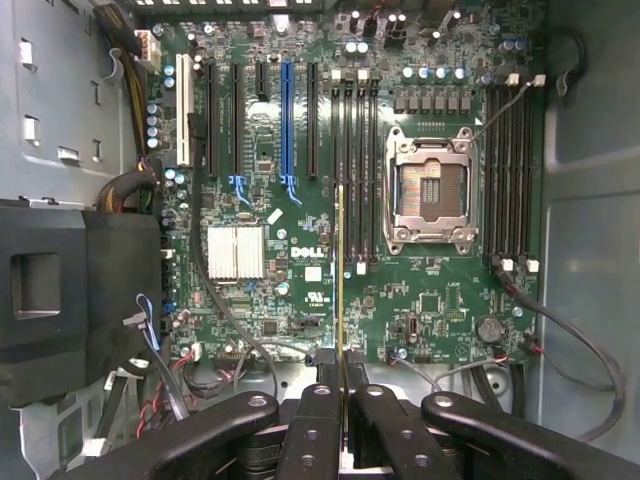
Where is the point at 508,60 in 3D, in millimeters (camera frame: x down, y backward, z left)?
(-149, -316, -154)

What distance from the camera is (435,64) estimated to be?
0.317 meters

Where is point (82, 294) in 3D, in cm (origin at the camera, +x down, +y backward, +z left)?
(2.7, -21.1, 12.8)

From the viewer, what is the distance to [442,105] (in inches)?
12.34

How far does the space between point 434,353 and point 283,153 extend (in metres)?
0.208

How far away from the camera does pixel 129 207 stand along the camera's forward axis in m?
0.304

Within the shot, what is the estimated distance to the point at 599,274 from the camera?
0.847 ft

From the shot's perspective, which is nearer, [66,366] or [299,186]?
[66,366]

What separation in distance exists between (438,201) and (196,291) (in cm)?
21.4

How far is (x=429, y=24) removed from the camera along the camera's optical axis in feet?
1.035

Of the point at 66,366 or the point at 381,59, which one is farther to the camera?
the point at 381,59

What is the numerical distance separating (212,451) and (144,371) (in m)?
0.226

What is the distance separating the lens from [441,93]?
1.040ft

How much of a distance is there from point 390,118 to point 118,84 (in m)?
0.211

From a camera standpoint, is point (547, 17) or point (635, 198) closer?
point (635, 198)

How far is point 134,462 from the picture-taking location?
0.247 feet

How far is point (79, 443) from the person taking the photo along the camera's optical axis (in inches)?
9.70
